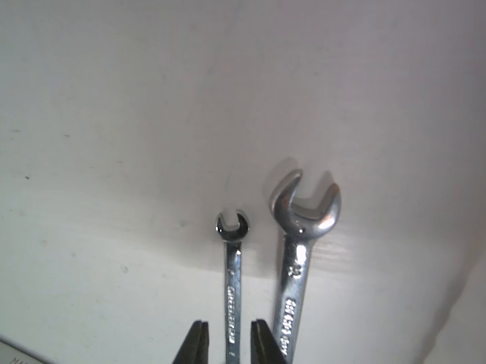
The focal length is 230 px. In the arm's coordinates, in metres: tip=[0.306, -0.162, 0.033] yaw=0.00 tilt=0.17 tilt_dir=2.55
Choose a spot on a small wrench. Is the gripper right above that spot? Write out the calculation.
Small wrench: pixel (233, 293)
Spot straight below the gripper: (237, 290)
Offset right in the image ~ -0.002 m
Offset up in the image ~ -0.002 m
Image right, in the arm's axes = (cos(yaw), sin(yaw)) = (cos(0.00), sin(0.00)) = (1.000, 0.000)
Image up, in the arm's axes = (-sin(yaw), cos(yaw)) = (0.000, 1.000)
Move = offset right * image right + offset up * image up = -0.002 * (1.000, 0.000) + (-0.002) * (0.000, 1.000) = (-0.002, -0.002) m
Target = tip + move = (0.306, -0.162) + (-0.002, -0.002) = (0.304, -0.164) m
Distance to move = sqrt((-0.002)**2 + (-0.002)**2) = 0.003 m
Lined up (within 0.02 m)? 0.003 < 0.02, so yes
